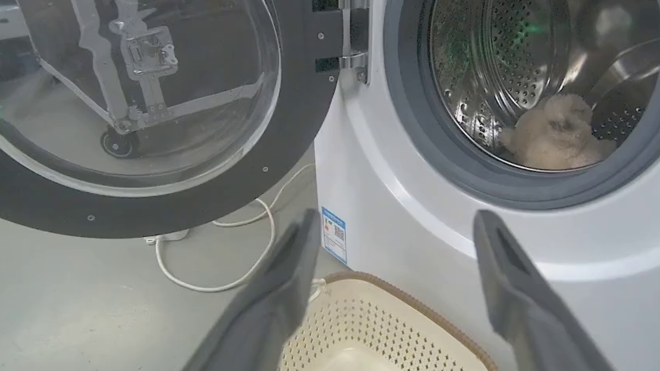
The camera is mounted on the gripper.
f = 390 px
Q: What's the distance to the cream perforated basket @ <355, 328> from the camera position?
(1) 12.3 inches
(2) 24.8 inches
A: 2
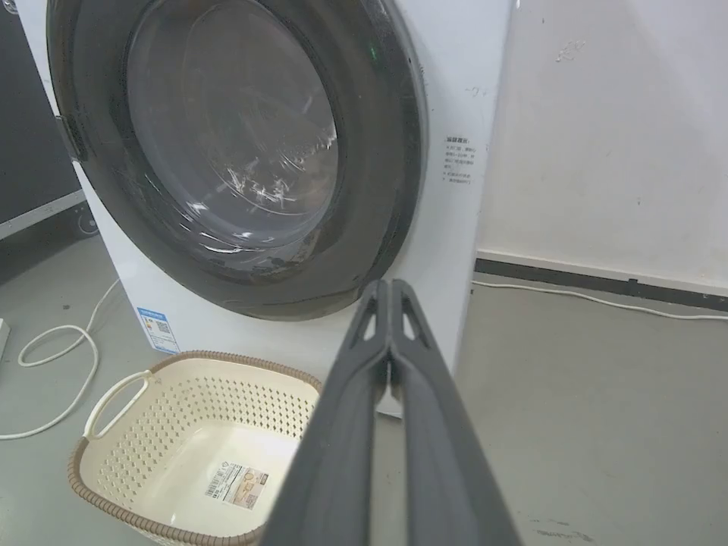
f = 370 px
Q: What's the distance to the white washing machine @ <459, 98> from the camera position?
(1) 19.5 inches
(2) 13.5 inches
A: 2
